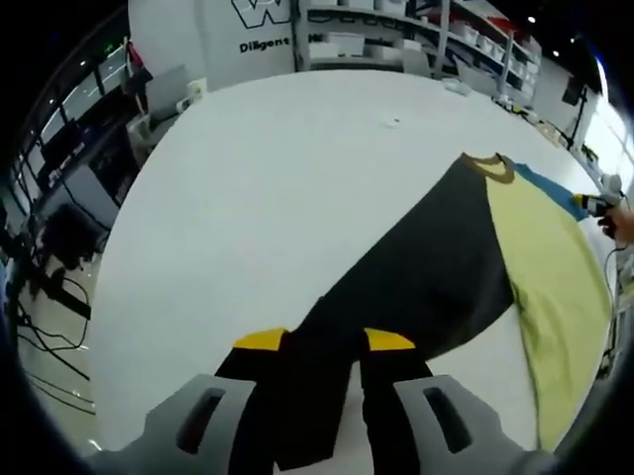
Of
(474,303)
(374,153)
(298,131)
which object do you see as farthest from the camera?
(298,131)

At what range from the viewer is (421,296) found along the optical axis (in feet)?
0.45

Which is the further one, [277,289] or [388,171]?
[388,171]

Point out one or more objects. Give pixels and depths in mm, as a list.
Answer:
- white table (258, 198): 206 mm
- garment (466, 267): 148 mm
- brown collar (490, 166): 243 mm

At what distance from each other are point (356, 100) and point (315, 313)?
44.2 centimetres

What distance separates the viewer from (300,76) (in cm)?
58.8

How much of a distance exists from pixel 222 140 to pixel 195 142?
0.221 feet

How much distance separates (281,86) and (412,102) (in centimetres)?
37.3

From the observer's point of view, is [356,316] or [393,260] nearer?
[356,316]

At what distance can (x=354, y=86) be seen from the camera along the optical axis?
477 mm

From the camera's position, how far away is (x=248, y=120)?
13.32 inches

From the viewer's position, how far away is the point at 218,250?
0.557ft

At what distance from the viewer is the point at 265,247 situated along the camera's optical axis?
17.1cm

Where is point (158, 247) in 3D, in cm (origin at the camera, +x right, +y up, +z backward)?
(-17.2, -1.2, -17.3)

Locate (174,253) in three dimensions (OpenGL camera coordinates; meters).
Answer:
(-0.142, -0.017, -0.168)

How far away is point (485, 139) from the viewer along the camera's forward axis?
1.050ft

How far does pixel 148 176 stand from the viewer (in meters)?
0.26

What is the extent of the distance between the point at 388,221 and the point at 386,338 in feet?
0.39
